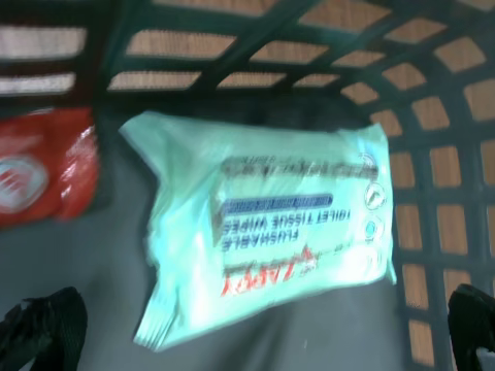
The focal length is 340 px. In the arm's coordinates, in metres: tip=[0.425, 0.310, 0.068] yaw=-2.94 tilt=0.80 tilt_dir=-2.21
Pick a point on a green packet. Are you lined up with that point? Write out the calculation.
Green packet: pixel (270, 221)
Where the gripper would land if lowered vertically: (217, 281)
Gap right in the picture ≈ 0.020 m
Gap up in the picture ≈ 0.021 m
Picture right, in the arm's axes = (cos(yaw), sin(yaw)) = (cos(-2.94), sin(-2.94)) = (-0.980, -0.200)
Picture up, in the arm's axes = (-sin(yaw), cos(yaw)) = (0.200, -0.980)
Move = gap right · picture right + gap up · picture up = 0.020 · (-0.980, -0.200) + 0.021 · (0.200, -0.980) = (-0.015, -0.025) m
Goal = tip + move = (0.425, 0.310) + (-0.015, -0.025) = (0.410, 0.285) m
Distance to move = √((-0.015)² + (-0.025)²) = 0.029 m
Lined up (within 0.02 m)? 0.029 ≥ 0.02, so no
